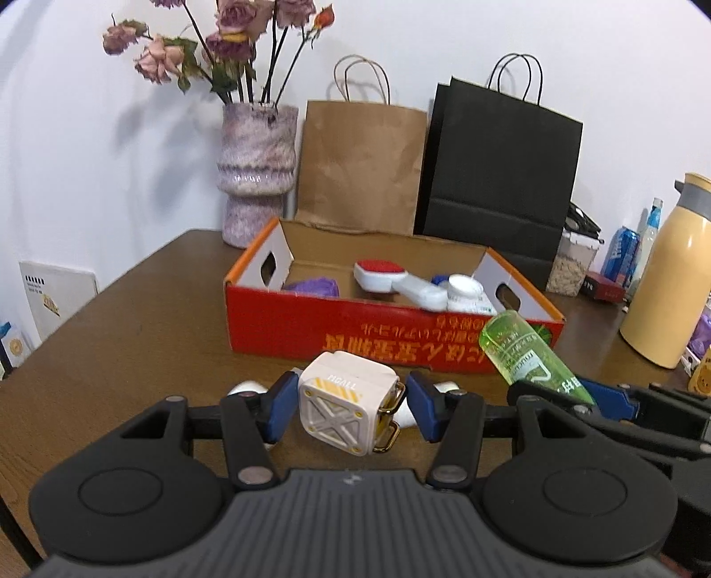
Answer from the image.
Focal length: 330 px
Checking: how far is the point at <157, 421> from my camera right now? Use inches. 3.1
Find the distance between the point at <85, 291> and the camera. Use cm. 70.6
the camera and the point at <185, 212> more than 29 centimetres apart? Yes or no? Yes
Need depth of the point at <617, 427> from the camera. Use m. 0.093
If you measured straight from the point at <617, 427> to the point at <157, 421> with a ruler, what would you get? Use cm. 16.2
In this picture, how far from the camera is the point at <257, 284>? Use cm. 33.1
